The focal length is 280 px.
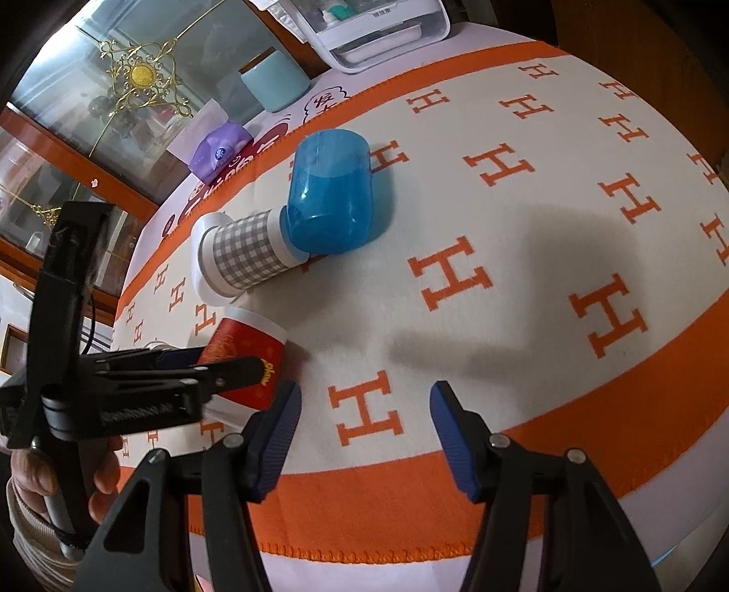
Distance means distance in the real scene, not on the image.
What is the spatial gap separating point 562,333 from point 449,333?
0.072m

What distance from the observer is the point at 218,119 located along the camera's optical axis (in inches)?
15.41

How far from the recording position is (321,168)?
0.192m

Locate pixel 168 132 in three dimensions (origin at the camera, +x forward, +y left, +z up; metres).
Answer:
(0.487, 0.528, 0.486)

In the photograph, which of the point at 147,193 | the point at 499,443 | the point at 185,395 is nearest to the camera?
the point at 499,443

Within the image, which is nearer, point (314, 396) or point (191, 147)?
point (314, 396)

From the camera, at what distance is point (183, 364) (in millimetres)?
175

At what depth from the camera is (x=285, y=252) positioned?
0.679 feet

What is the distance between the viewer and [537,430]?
0.125m

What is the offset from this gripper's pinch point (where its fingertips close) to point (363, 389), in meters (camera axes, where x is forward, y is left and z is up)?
(0.052, 0.002, -0.014)

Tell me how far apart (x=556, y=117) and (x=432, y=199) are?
173 mm

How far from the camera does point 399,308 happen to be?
0.618 ft

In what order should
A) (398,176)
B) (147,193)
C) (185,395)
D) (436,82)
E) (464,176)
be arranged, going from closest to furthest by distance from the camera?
(185,395) → (464,176) → (398,176) → (436,82) → (147,193)

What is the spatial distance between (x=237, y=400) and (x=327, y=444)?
6.9 centimetres

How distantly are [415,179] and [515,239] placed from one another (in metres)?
0.103

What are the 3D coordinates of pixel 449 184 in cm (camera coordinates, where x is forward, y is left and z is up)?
(20.3, -6.9, 10.5)

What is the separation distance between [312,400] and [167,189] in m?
0.845

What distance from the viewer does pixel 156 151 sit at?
1.692 feet

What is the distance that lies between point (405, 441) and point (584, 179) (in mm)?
238

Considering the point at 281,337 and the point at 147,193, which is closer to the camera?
the point at 281,337

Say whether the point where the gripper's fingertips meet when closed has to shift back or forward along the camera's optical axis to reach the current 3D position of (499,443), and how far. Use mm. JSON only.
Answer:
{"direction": "back", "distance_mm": 62}

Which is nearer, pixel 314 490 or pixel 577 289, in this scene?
pixel 577 289

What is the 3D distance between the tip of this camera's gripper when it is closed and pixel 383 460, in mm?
64

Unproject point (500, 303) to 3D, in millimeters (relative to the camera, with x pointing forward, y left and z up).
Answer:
(159, -84, 7)

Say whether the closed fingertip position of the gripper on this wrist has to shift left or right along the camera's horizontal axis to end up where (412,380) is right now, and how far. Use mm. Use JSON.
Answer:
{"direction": "right", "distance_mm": 28}

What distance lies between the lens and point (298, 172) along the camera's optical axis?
206 millimetres

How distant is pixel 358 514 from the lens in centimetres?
15.1
